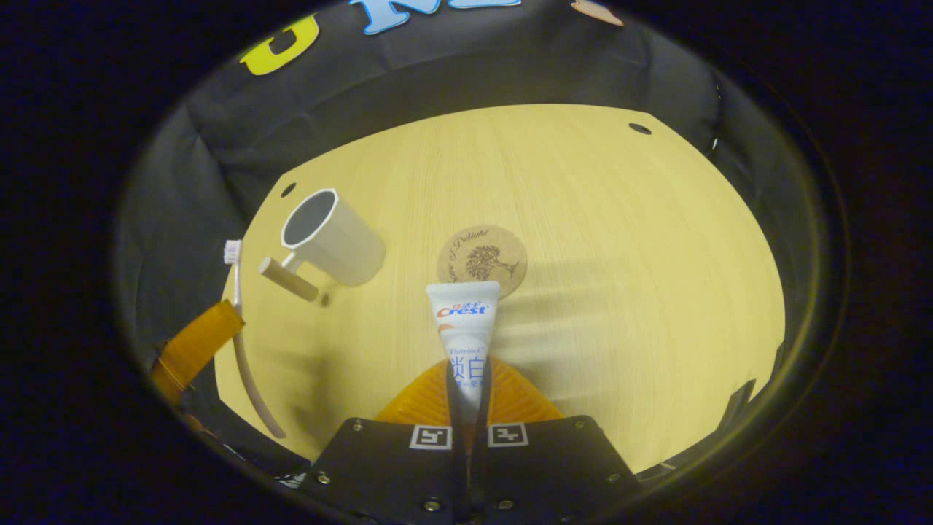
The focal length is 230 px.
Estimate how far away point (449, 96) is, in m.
0.401
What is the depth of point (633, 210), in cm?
23.0
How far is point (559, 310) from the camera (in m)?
0.201
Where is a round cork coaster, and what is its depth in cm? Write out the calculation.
Location: (484, 256)
Opposite edges: (443, 247), (526, 269)
Apparent size = sqrt((526 - 443)**2 + (269 - 247)**2) = 86 px
Actual size ~ 9.1 cm
Distance from the camera = focal length * actual size / apparent size = 230 * 9.1 / 86 = 24.3 cm
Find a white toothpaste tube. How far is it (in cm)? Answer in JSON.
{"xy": [464, 301], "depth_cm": 15.0}
